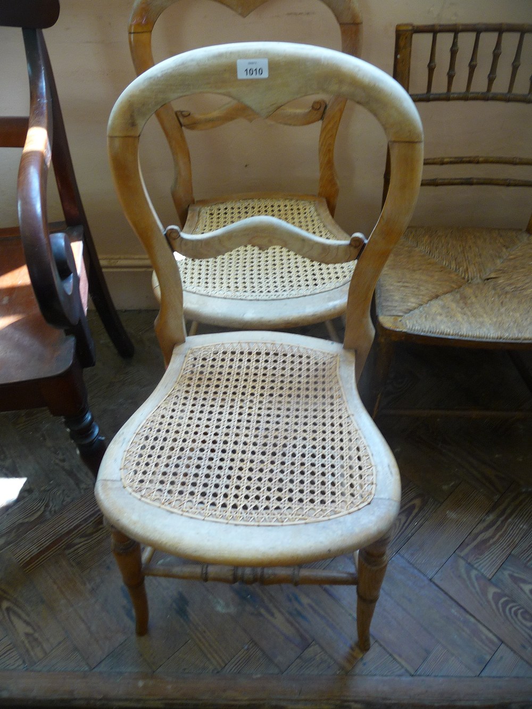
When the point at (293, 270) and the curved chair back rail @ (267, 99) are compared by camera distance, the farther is the point at (293, 270).
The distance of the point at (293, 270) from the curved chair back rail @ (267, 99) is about 41 cm.
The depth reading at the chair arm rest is 84 cm.
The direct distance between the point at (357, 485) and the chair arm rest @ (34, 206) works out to 54 cm.
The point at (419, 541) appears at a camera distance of 119 cm.
